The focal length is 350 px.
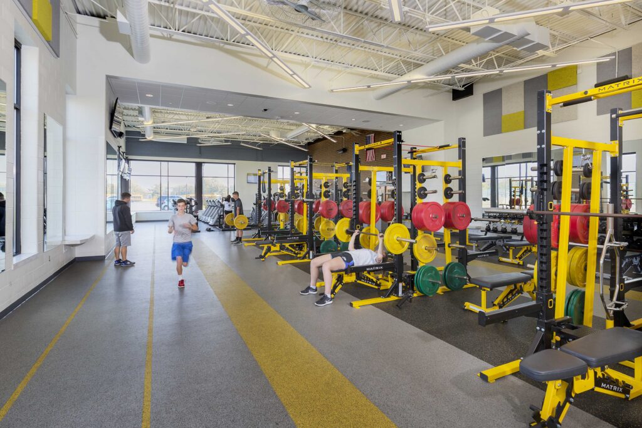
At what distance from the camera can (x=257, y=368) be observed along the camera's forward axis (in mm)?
2482

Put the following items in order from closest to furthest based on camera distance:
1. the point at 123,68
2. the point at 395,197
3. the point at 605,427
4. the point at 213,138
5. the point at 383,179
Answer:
the point at 605,427
the point at 395,197
the point at 123,68
the point at 383,179
the point at 213,138

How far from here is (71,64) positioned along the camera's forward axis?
585 centimetres

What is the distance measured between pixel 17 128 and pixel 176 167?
13308mm

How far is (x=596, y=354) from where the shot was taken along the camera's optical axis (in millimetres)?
1696

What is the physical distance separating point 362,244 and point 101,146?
5.01 metres

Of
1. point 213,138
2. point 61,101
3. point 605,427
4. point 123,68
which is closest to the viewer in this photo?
point 605,427

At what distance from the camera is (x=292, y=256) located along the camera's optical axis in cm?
715

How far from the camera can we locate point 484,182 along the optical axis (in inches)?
385

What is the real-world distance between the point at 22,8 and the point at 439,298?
5.64 m

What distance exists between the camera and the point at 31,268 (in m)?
4.16

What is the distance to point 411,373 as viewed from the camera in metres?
2.40

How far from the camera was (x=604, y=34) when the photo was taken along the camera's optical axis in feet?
23.2

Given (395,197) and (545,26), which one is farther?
(545,26)

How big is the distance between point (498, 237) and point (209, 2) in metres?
6.51

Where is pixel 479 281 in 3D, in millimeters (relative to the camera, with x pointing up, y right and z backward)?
(-605, 1415, -3115)

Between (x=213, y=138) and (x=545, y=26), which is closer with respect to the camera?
(x=545, y=26)

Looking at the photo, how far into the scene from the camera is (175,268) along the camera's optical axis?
605 centimetres

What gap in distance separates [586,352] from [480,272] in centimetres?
413

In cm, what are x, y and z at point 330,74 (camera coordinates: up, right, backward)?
(342, 24, -856)

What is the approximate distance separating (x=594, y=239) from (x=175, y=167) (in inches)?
664

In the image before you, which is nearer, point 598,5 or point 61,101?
point 598,5

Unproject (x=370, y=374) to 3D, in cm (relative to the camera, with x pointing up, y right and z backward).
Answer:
(-110, 34, -240)
